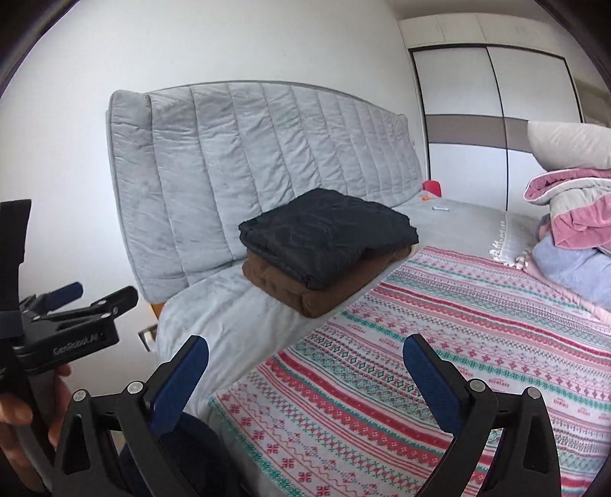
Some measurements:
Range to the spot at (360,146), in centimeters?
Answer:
Looks like 101.2 cm.
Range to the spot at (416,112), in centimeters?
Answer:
Looks like 171.0 cm.
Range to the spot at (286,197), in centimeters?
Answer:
Looks like 74.7 cm.
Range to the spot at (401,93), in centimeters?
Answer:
Looks like 148.9 cm.
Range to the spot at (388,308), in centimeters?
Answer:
Looks like 48.0 cm.
